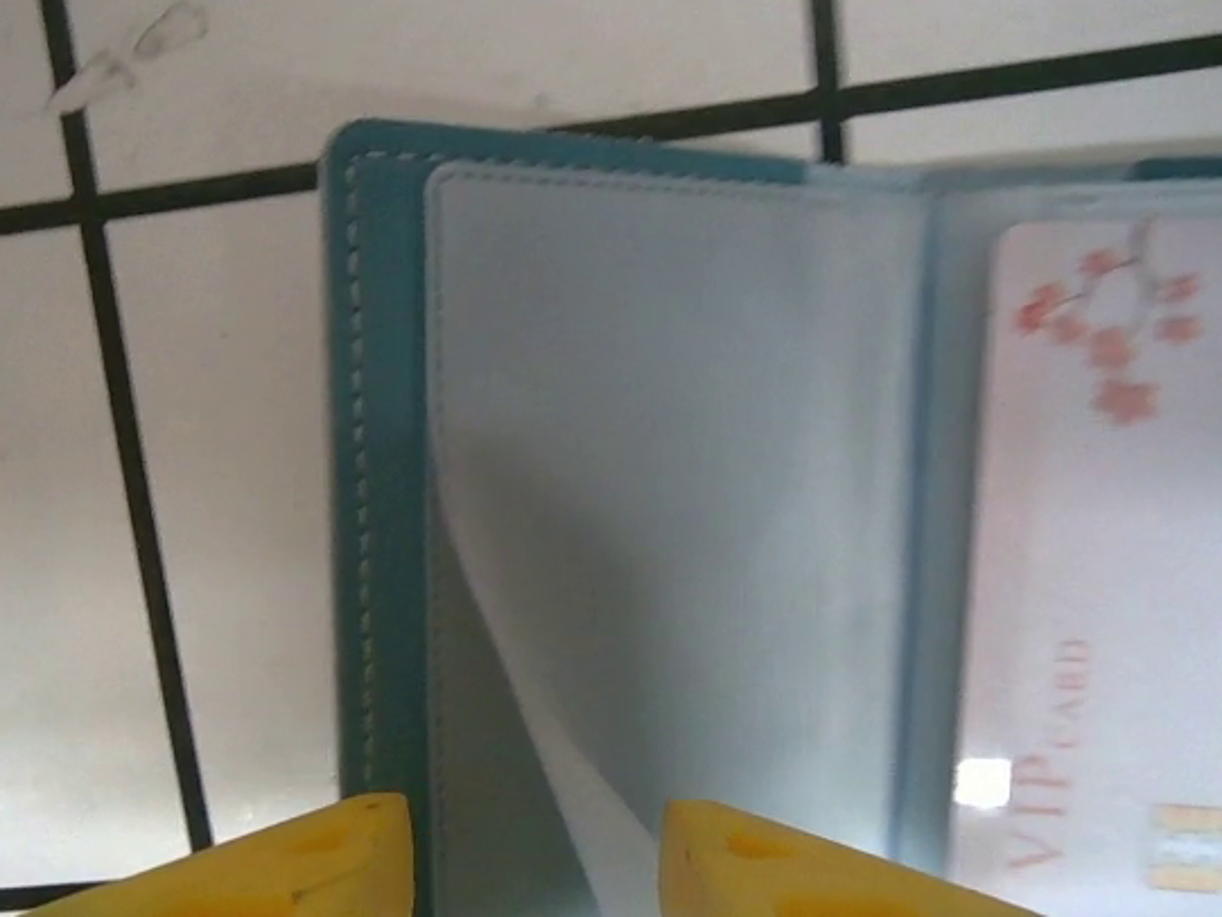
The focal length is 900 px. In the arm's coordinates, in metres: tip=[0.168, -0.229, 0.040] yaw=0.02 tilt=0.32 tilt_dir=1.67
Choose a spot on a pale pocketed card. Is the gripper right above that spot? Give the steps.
Pale pocketed card: pixel (1101, 787)
Spot straight below the gripper: (537, 796)
Gap right in the picture ~ 0.072 m
Gap up in the picture ~ -0.003 m
Picture right, in the arm's axes = (cos(yaw), sin(yaw)) = (cos(0.02), sin(0.02)) = (1.000, 0.020)
Picture up, in the arm's axes = (-sin(yaw), cos(yaw)) = (-0.020, 1.000)
Move = gap right * picture right + gap up * picture up = 0.072 * (1.000, 0.020) + (-0.003) * (-0.020, 1.000) = (0.072, -0.002) m
Goal = tip + move = (0.168, -0.229) + (0.072, -0.002) = (0.240, -0.231) m
Distance to move = sqrt(0.072**2 + (-0.002)**2) = 0.072 m
Lined up (within 0.02 m)? 0.072 >= 0.02, so no
